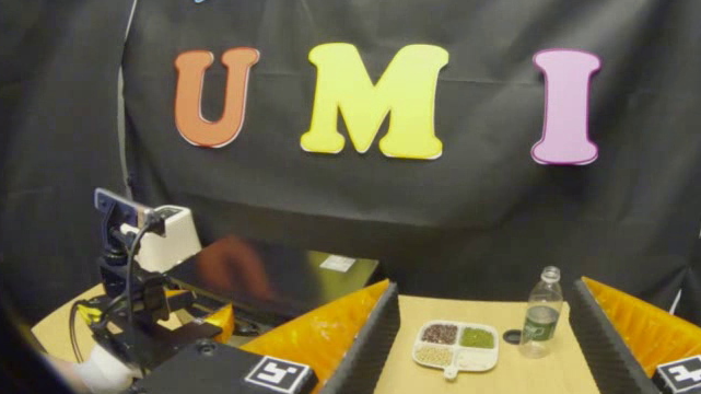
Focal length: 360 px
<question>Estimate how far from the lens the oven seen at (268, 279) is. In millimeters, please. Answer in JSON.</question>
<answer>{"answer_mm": 561}</answer>
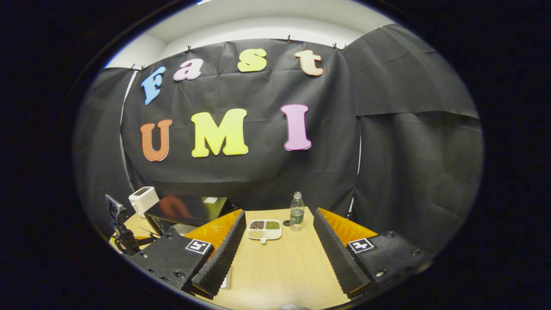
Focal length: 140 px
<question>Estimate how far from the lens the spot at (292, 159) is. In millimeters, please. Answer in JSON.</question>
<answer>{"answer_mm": 782}</answer>
